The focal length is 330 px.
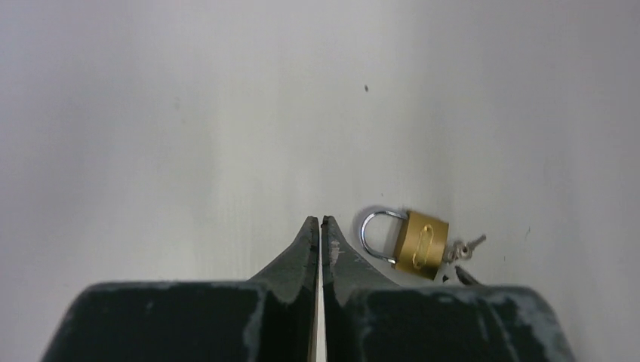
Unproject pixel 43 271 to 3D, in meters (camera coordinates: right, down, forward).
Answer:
(-0.250, 0.080, 0.287)

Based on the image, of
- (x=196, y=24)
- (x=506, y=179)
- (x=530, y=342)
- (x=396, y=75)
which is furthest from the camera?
(x=506, y=179)

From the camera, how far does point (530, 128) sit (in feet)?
1.36

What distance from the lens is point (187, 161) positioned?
0.32 metres

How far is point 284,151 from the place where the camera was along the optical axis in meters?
0.34

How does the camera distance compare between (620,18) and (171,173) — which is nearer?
(171,173)

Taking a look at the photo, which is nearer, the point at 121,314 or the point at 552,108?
the point at 121,314

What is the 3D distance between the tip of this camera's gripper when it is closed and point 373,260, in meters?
0.23

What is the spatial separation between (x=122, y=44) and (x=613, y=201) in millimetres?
624

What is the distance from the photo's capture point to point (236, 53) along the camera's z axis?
336 mm

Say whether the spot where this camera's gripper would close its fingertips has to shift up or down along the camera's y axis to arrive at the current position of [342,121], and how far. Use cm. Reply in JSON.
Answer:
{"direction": "up", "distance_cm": 8.5}

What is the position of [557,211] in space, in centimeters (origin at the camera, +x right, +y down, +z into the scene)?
(30.1, 3.8, 42.0)

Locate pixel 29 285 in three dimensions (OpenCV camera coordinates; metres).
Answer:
(-0.260, 0.091, 0.284)

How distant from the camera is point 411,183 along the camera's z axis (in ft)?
1.23

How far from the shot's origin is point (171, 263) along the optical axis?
0.31 metres

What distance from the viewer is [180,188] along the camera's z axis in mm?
316

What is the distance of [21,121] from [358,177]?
1.049 ft

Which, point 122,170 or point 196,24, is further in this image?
point 196,24

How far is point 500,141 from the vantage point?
40.4 cm

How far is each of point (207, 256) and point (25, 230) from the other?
0.16 metres

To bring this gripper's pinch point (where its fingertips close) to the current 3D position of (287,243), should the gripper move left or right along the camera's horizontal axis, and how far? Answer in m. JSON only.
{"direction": "left", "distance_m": 0.037}

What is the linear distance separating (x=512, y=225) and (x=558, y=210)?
0.07 meters

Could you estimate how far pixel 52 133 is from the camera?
0.963 ft

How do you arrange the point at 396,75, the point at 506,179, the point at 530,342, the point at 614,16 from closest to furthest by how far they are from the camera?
the point at 530,342, the point at 396,75, the point at 506,179, the point at 614,16

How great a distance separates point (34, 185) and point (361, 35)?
0.35 m

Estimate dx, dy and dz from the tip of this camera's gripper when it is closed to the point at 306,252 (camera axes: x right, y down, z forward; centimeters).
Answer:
(-0.4, 0.3, -4.8)

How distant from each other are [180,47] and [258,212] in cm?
18.2
